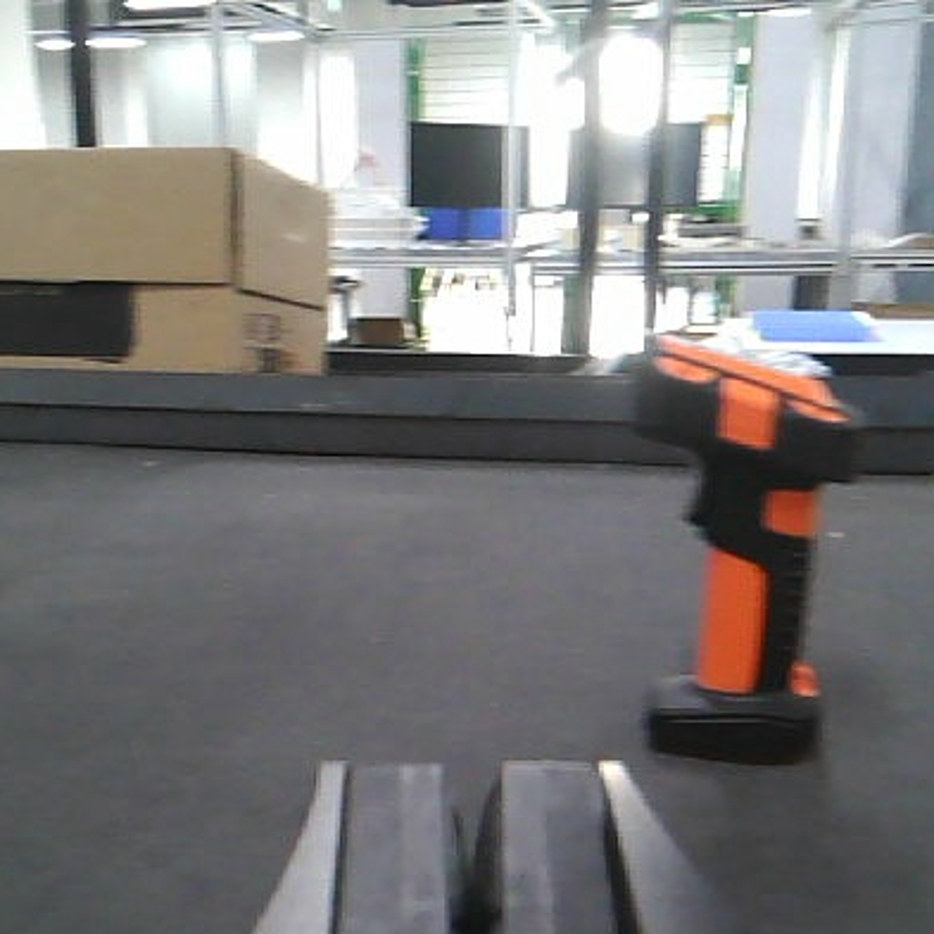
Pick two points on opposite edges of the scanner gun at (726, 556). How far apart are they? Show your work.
True span ≈ 17.3 cm
Edges: (698, 756), (756, 351)
Span in pixels = √((756 - 698)² + (756 - 351)²) = 409 px
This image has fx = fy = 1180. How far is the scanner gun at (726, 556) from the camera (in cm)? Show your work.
Distance from the camera = focal length × true span / span in pixels = 1180 × 17.3 / 409 = 49.9 cm
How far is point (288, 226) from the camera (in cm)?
133.5
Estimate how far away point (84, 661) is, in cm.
64.7
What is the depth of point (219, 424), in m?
1.16
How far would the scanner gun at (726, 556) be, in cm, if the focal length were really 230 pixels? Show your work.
Distance from the camera = focal length × true span / span in pixels = 230 × 17.3 / 409 = 9.7 cm
